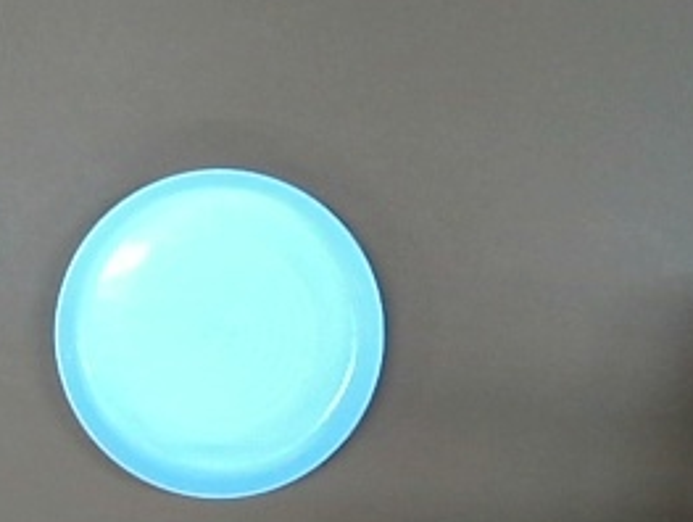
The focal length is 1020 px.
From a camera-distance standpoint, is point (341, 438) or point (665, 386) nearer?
point (341, 438)

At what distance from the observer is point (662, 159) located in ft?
2.048

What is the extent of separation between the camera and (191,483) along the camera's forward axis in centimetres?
57.3

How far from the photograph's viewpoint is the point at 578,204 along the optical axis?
61.8 cm

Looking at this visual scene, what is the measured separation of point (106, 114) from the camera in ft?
1.926

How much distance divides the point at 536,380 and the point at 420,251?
0.102 meters

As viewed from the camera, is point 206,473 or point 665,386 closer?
point 206,473

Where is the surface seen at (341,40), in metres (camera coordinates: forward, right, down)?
(0.604, -0.005, -0.124)

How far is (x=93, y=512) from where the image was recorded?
1.895 ft

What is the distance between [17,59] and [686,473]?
460 millimetres

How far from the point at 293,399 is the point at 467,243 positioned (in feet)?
0.444

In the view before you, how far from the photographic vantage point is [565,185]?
617 mm

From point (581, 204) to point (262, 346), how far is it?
0.203 m

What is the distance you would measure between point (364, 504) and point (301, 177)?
0.194 meters

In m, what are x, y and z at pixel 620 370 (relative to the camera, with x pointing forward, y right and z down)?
(0.617, 0.159, 0.066)

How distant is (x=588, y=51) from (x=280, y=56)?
177 millimetres

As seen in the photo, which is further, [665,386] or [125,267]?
[665,386]

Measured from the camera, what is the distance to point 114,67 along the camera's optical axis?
58.9 cm

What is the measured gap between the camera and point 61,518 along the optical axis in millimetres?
575

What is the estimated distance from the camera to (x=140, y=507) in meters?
0.581

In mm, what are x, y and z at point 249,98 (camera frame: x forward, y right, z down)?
(597, -57, -92)
